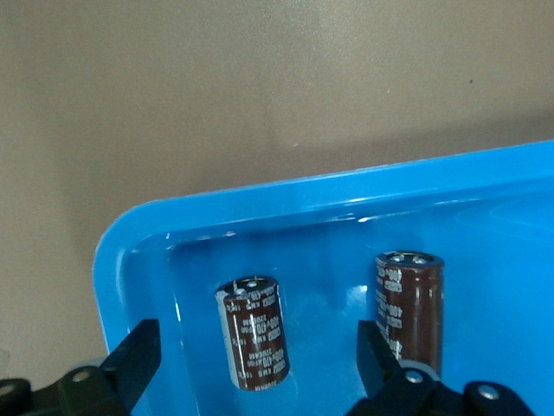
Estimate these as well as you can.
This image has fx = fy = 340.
Which is nearer to us in this shot, the spot at (238, 211) or the spot at (458, 298)? Answer: the spot at (238, 211)
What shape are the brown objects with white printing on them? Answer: Cylindrical
Now find how far the spot at (238, 211) is from the brown electrolytic capacitor seen at (255, 334). Answer: 2.2 inches
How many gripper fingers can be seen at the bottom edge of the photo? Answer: Two
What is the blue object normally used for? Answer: It is a tray or bin used for holding and carrying small items.
